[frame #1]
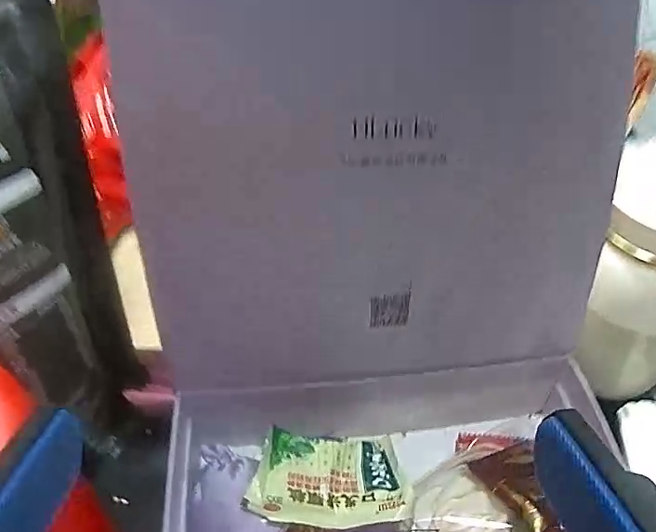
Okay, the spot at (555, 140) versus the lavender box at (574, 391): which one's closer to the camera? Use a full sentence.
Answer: Between the spot at (555, 140) and the lavender box at (574, 391), the one more in the foreground is the spot at (555, 140).
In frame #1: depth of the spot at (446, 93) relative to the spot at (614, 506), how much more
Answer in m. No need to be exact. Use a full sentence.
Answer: How much farther the spot at (446, 93) is than the spot at (614, 506) from the camera: 0.13 m.
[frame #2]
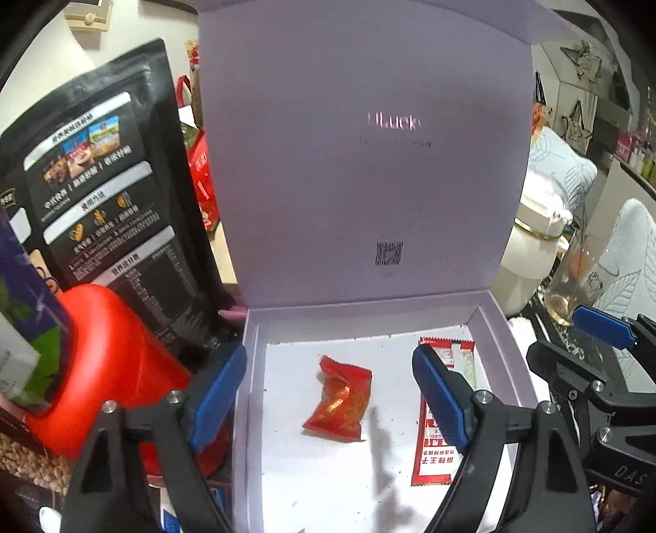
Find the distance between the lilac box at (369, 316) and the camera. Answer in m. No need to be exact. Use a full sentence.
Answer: The depth of the lilac box at (369, 316) is 0.21 m.
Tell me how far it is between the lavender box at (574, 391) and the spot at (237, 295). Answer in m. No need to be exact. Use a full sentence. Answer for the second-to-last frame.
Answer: Taking depth into account, the lavender box at (574, 391) and the spot at (237, 295) are 0.19 m apart.
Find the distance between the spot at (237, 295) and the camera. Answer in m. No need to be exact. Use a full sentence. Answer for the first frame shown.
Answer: Relative to the camera, the spot at (237, 295) sits at a depth of 0.25 m.
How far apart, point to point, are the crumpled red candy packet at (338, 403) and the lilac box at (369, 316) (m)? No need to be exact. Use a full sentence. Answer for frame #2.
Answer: As the crow flies, the crumpled red candy packet at (338, 403) to the lilac box at (369, 316) is 0.08 m.
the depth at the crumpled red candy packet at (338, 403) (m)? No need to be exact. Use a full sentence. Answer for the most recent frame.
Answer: The picture puts the crumpled red candy packet at (338, 403) at a depth of 0.16 m.
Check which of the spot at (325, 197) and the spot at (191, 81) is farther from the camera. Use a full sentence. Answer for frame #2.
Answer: Measured from the camera, the farther of the spot at (325, 197) and the spot at (191, 81) is the spot at (191, 81).
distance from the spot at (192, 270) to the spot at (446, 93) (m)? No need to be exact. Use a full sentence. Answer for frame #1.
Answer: The segment joining the spot at (192, 270) and the spot at (446, 93) has a length of 0.13 m.
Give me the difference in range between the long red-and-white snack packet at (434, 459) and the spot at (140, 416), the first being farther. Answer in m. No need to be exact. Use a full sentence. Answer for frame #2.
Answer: The long red-and-white snack packet at (434, 459) is farther from the camera than the spot at (140, 416) by 0.08 m.
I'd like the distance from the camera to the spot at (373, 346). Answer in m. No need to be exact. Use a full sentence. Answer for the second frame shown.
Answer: The spot at (373, 346) lies at roughly 0.23 m from the camera.
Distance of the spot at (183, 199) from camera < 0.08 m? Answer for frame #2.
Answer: no
